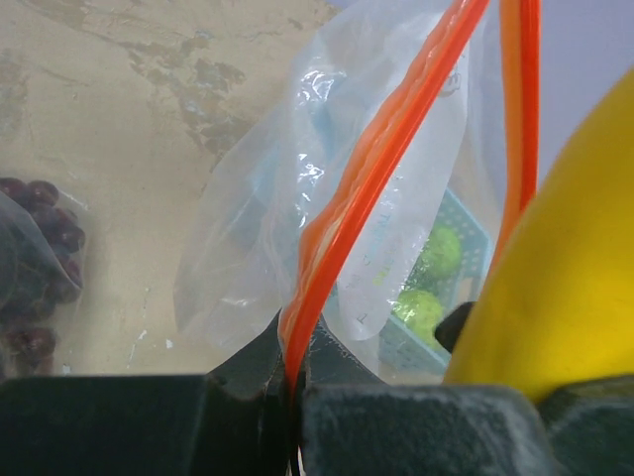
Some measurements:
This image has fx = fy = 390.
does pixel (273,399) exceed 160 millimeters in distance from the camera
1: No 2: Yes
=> 1
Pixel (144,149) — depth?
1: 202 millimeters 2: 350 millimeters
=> 2
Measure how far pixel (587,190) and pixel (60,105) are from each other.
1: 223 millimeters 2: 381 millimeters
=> 2
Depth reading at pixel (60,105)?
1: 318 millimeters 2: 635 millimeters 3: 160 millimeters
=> 1
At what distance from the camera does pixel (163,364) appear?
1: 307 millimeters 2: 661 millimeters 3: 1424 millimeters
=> 1
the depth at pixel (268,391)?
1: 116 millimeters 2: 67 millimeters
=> 2
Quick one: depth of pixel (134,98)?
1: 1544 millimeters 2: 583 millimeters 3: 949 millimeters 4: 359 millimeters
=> 4
